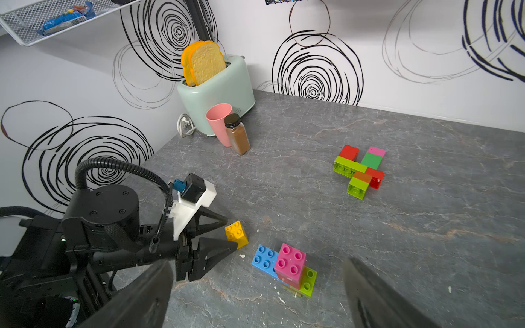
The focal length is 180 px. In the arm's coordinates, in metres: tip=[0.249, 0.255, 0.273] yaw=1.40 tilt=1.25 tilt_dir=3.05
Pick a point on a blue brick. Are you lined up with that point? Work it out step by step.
Blue brick: at (263, 259)
Spot straight below the gripper: (297, 327)
Gap right in the picture ≈ -0.038 m
Gap up in the picture ≈ 0.072 m
Picture right, in the arm's axes = (cos(yaw), sin(yaw)) = (cos(1.40), sin(1.40)) = (0.170, 0.985)
Picture up, in the arm's axes = (-sin(yaw), cos(yaw)) = (-0.985, 0.170)
Move = gap right × picture right + gap up × picture up = -0.038 × (0.170, 0.985) + 0.072 × (-0.985, 0.170) = (-0.077, -0.025) m
New position = tip + move = (0.249, 0.255) + (-0.077, -0.025) = (0.172, 0.230) m
Distance to move = √((-0.077)² + (-0.025)²) = 0.081 m
Lined up (within 0.02 m)? 0.081 ≥ 0.02, so no
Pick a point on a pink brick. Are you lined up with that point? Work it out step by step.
Pink brick: at (291, 261)
Spot straight below the gripper: (297, 327)
Gap right in the picture ≈ 0.009 m, after correcting for the viewing angle (in raw pixels, the point is left of the landing spot)
Gap up in the picture ≈ 0.048 m
Picture right, in the arm's axes = (cos(yaw), sin(yaw)) = (cos(1.40), sin(1.40)) = (0.170, 0.985)
Picture up, in the arm's axes = (-sin(yaw), cos(yaw)) = (-0.985, 0.170)
Move = gap right × picture right + gap up × picture up = 0.009 × (0.170, 0.985) + 0.048 × (-0.985, 0.170) = (-0.046, 0.017) m
New position = tip + move = (0.249, 0.255) + (-0.046, 0.017) = (0.203, 0.272) m
Distance to move = √((-0.046)² + 0.017²) = 0.049 m
Lined up (within 0.02 m)? 0.049 ≥ 0.02, so no
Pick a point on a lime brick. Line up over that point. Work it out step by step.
Lime brick: at (309, 279)
Spot straight below the gripper: (297, 327)
Gap right in the picture ≈ 0.028 m
Gap up in the picture ≈ 0.043 m
Picture right, in the arm's axes = (cos(yaw), sin(yaw)) = (cos(1.40), sin(1.40)) = (0.170, 0.985)
Picture up, in the arm's axes = (-sin(yaw), cos(yaw)) = (-0.985, 0.170)
Move = gap right × picture right + gap up × picture up = 0.028 × (0.170, 0.985) + 0.043 × (-0.985, 0.170) = (-0.038, 0.035) m
New position = tip + move = (0.249, 0.255) + (-0.038, 0.035) = (0.211, 0.290) m
Distance to move = √((-0.038)² + 0.035²) = 0.052 m
Already lined up (within 0.02 m)? 0.052 ≥ 0.02, so no
